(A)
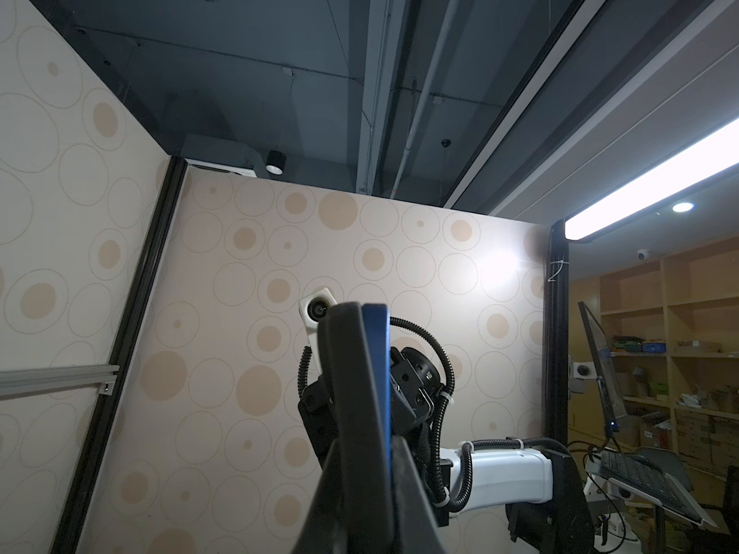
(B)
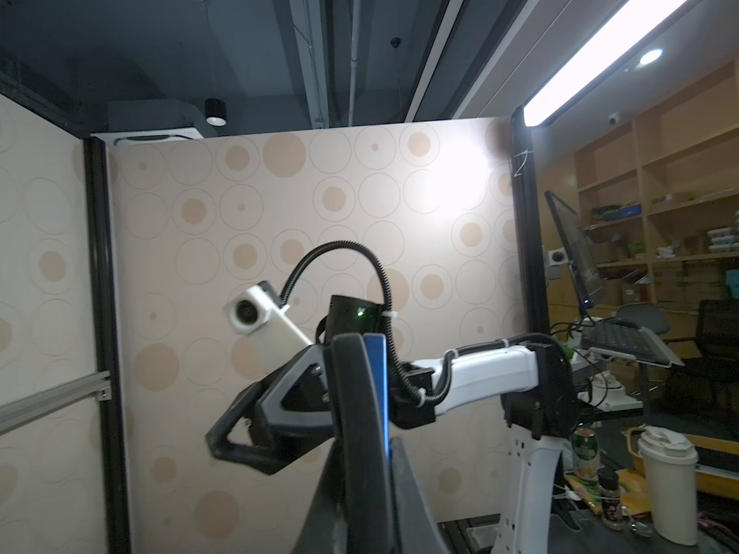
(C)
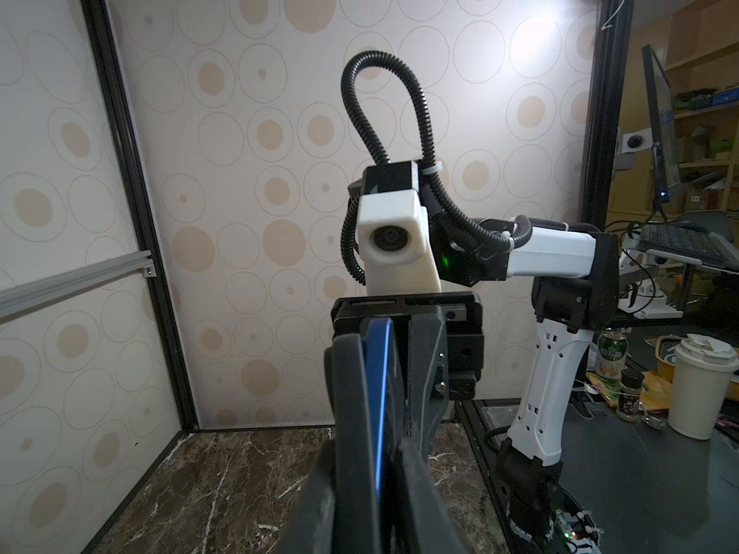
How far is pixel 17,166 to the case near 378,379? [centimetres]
71.0

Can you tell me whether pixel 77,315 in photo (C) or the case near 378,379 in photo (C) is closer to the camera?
case near 378,379 in photo (C)

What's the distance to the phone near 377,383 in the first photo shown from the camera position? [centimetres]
7.0

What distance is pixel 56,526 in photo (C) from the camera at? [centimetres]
51.5

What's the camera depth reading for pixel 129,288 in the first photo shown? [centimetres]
71.9

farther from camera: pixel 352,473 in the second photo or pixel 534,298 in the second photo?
pixel 534,298 in the second photo

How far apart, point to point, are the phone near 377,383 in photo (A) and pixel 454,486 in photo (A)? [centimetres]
34.8

